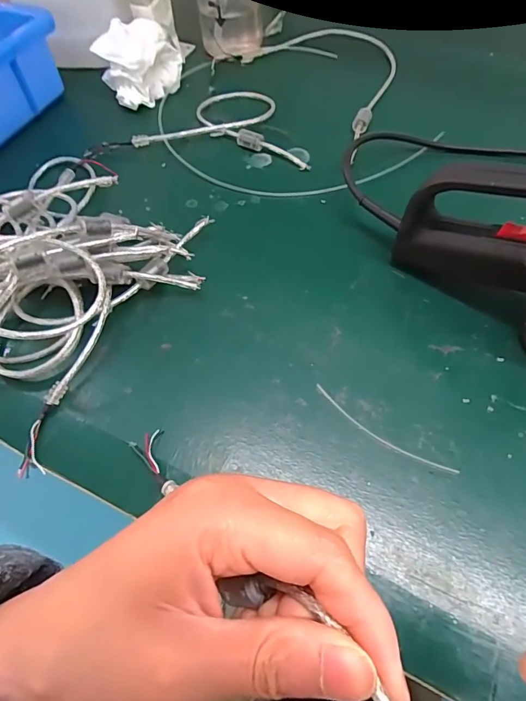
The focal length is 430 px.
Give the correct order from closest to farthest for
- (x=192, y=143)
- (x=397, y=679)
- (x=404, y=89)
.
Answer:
(x=397, y=679) → (x=192, y=143) → (x=404, y=89)

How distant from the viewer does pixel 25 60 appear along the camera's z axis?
0.442 meters

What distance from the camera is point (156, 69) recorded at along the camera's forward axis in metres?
0.479

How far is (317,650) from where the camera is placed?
0.377 feet

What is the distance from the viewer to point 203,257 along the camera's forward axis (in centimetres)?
37.5

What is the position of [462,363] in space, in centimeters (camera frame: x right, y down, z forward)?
(14.8, 0.9, 31.8)

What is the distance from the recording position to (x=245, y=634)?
121mm

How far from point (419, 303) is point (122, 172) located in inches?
12.46

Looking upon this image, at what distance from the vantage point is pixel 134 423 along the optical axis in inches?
11.93

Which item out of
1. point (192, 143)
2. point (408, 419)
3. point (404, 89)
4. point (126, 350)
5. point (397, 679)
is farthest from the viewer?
point (404, 89)

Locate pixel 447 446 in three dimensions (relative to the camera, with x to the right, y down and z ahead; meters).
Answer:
(0.124, 0.064, 0.289)

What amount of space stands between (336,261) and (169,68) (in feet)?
1.050

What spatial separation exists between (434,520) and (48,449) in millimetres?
259

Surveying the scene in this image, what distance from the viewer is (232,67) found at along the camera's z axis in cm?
51.5

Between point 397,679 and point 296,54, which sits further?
point 296,54

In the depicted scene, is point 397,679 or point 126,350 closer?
point 397,679

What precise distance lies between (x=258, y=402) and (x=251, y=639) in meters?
0.196

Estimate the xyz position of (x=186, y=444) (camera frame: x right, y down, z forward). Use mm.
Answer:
(-52, 64, 292)

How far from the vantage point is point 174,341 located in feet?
1.113

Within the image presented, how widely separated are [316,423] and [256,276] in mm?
138

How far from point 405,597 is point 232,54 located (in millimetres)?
581

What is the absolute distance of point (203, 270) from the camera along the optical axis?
36.8 centimetres

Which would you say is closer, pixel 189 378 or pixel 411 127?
pixel 189 378
